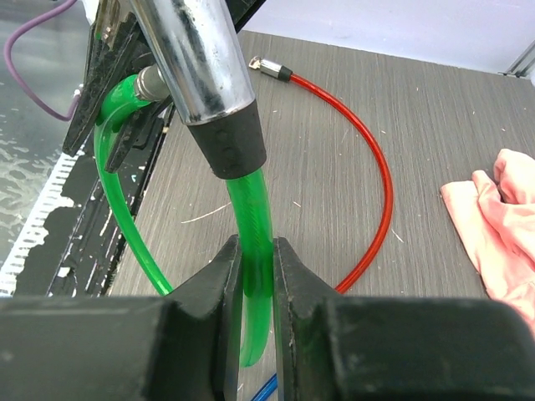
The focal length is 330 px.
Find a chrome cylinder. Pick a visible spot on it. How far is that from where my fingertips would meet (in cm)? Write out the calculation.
Where the fingertips would meet: at (258, 243), depth: about 14.9 cm
Chrome cylinder: at (190, 33), depth: about 7.8 cm
Ahead = object depth - fingertip depth = 7.8 - 14.9 = -7.1 cm
Right of the fingertips: about -1.5 cm
Down from the fingertips: about -5.9 cm
Distance = sqrt(ahead^2 + right^2 + down^2) = sqrt((-7.1)^2 + (-1.5)^2 + (-5.9)^2) = 9.4 cm
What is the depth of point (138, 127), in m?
0.153
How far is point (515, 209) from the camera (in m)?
0.441
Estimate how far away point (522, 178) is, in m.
0.480
